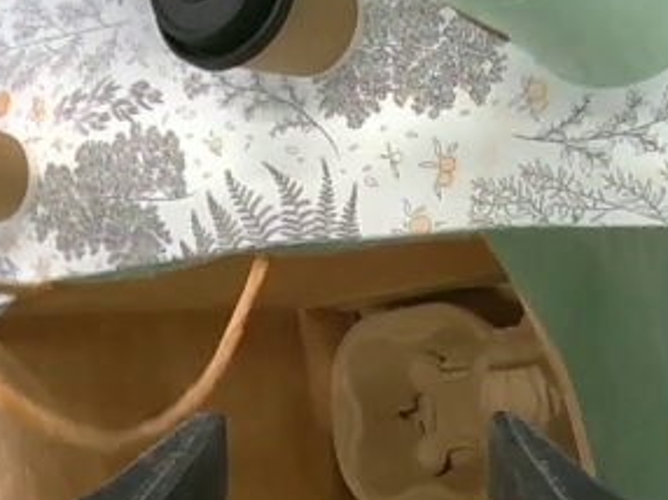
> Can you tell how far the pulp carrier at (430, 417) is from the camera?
475 millimeters.
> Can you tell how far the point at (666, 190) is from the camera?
435 millimeters.
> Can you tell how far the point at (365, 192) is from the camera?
527 millimeters.
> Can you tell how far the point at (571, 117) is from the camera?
463 millimeters.
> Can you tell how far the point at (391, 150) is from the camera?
519 millimeters.
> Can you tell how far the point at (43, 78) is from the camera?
685 millimeters.
